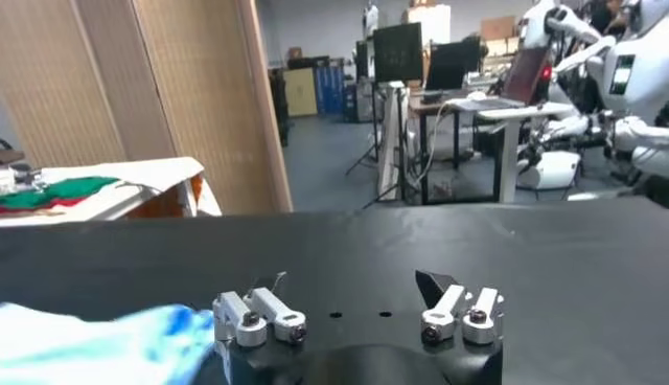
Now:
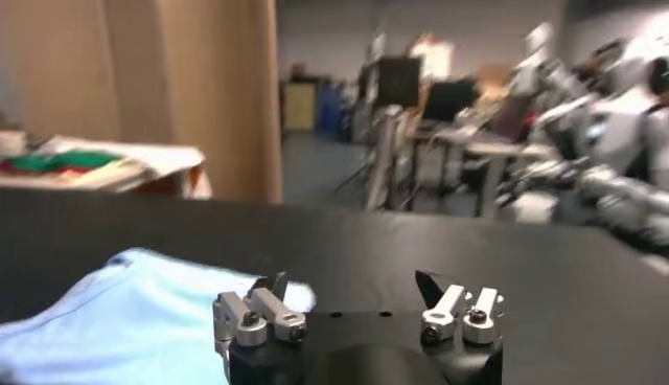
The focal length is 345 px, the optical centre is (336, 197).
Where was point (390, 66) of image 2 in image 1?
[386, 38]
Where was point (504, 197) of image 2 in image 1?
[524, 161]
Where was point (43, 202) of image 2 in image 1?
[32, 244]
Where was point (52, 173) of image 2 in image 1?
[44, 207]
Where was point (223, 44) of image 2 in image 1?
[208, 41]
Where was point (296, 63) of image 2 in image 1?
[292, 47]
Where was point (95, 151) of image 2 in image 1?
[87, 177]
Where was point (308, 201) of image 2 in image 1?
[321, 189]
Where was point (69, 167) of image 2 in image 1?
[60, 199]
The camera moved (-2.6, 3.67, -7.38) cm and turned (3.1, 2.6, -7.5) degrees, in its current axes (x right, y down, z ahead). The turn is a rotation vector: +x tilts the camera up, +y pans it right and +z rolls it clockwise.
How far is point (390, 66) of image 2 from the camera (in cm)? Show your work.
Match in image 1: (386, 38)
Lens distortion: small
Corrected for the turn = (386, 38) rotated by (-3.1, -2.6, 7.5) degrees = (388, 68)
Parallax in x = 388 - 390 = -2 px, too small to triangulate
Depth: about 219.2 cm
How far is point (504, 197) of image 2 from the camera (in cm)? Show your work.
Match in image 1: (524, 161)
Lens distortion: small
Corrected for the turn = (524, 161) rotated by (-3.1, -2.6, 7.5) degrees = (506, 204)
Parallax in y = 204 - 197 = 7 px, too small to triangulate
Depth: about 193.5 cm
